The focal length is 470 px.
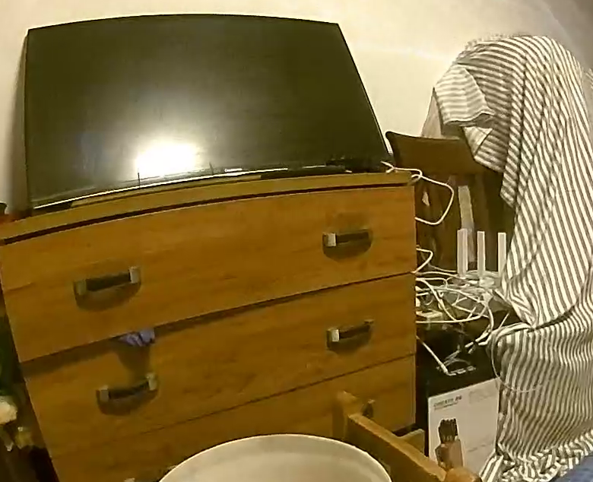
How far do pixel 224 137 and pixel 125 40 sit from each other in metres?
0.39

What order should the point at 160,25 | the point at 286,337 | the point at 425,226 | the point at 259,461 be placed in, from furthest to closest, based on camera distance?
the point at 425,226, the point at 160,25, the point at 286,337, the point at 259,461

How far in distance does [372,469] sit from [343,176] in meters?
0.61

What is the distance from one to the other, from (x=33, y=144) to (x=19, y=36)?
14.91 inches

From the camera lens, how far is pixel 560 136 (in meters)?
1.29

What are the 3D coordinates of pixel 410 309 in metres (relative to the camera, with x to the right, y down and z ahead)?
(0.263, 0.156, 1.059)

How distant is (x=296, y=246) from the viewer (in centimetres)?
91.5

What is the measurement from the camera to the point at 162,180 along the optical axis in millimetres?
987

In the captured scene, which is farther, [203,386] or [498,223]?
[498,223]

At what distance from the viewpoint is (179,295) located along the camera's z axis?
2.691 ft

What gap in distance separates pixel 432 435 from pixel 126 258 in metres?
0.86

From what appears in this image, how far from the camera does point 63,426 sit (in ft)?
2.43

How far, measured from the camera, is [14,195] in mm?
1034

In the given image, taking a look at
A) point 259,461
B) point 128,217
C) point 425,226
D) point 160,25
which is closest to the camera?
point 259,461

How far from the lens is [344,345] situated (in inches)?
38.69

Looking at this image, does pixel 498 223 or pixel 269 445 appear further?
pixel 498 223

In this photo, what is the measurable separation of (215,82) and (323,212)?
1.495ft

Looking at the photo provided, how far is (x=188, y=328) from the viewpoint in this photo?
833 mm

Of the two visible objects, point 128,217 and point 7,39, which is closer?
point 128,217

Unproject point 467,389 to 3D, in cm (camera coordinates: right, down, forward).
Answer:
(44.6, 37.6, 112.0)

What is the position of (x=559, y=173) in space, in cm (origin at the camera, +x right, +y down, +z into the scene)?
(79.4, -25.0, 128.5)

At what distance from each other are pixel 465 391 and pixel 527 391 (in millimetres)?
211

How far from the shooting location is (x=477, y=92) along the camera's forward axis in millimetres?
1514
